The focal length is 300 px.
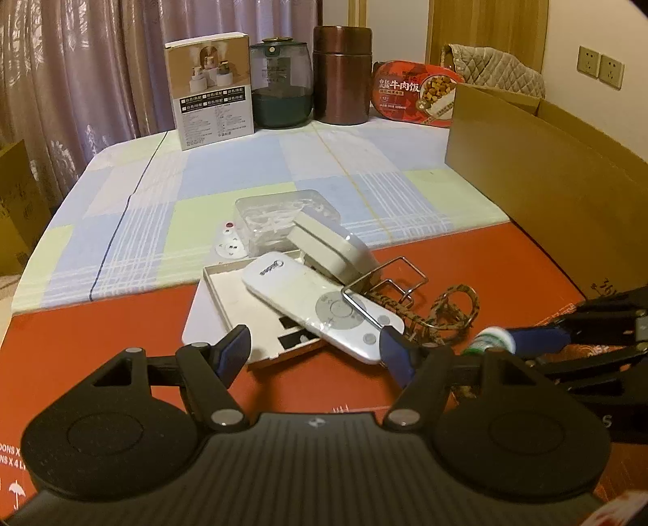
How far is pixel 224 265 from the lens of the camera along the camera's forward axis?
221mm

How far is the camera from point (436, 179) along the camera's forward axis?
37.9 cm

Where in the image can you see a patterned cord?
(449, 308)

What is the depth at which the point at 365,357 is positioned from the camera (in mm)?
164

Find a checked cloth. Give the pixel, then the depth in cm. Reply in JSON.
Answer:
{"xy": [243, 178], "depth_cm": 37.3}

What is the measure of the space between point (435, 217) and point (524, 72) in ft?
2.364

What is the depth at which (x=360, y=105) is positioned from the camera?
1.702ft

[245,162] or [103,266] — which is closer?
[103,266]

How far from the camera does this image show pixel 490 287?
23.8cm

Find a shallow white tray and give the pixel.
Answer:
[243, 320]

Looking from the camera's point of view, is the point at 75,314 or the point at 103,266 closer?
the point at 75,314

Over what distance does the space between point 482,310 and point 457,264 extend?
54 mm

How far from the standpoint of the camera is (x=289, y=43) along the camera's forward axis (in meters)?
0.416

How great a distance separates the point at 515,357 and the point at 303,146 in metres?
0.430

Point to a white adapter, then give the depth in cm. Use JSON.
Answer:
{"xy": [329, 253], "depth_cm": 19.9}

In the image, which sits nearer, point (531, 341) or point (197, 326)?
point (531, 341)

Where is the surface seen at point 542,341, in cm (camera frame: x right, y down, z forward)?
(14.0, 5.2, 14.5)

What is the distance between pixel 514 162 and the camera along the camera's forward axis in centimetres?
28.2

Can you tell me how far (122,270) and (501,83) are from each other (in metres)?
0.895

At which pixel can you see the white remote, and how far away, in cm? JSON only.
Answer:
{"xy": [320, 310], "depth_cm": 18.6}

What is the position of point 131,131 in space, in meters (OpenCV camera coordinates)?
(-0.869, -0.591, 1.134)

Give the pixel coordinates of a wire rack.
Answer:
(390, 279)

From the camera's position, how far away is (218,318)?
0.633 ft
